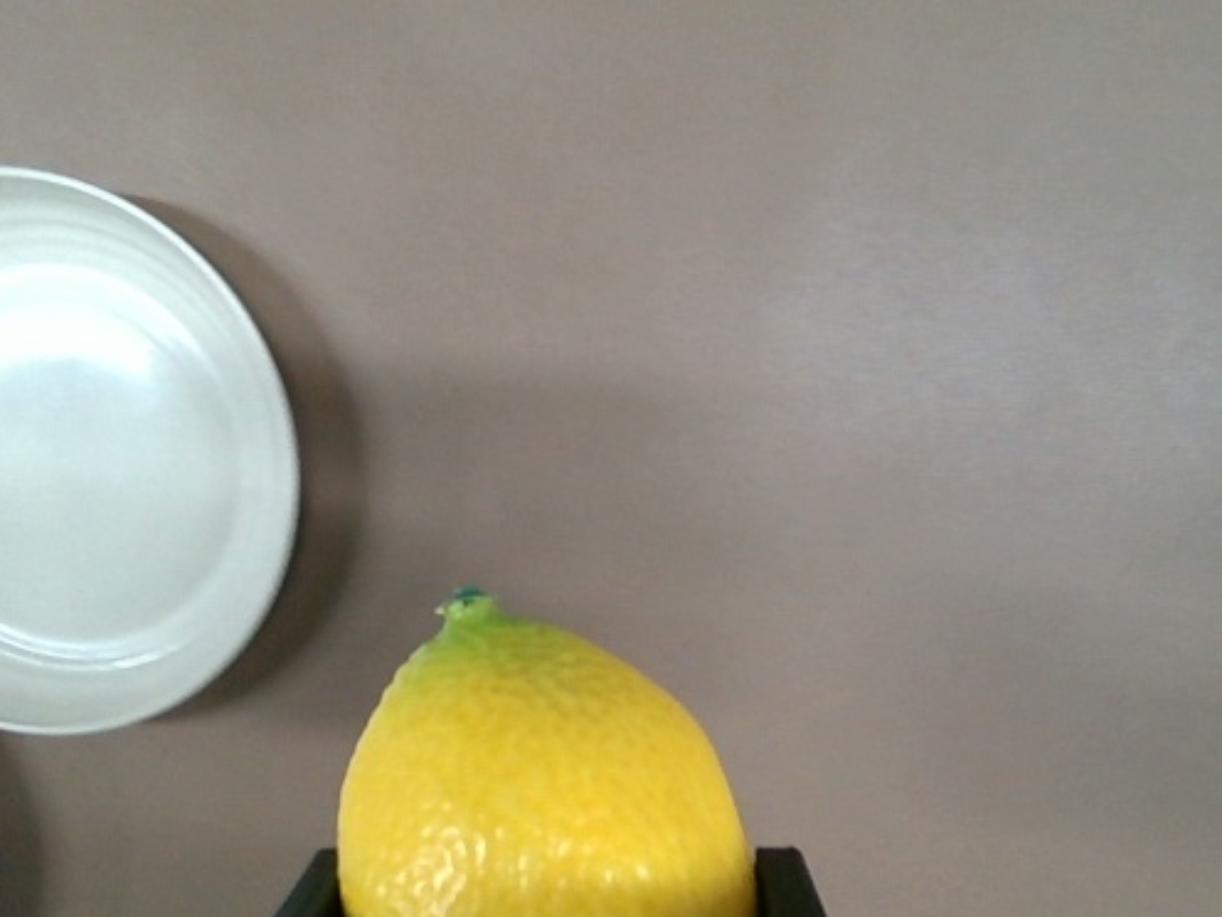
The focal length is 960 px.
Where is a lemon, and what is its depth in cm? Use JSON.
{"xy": [548, 861], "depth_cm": 12.6}
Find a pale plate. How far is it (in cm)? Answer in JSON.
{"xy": [65, 457], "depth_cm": 34.1}
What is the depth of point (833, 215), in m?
0.324
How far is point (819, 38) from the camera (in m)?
0.316
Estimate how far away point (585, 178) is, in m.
0.328
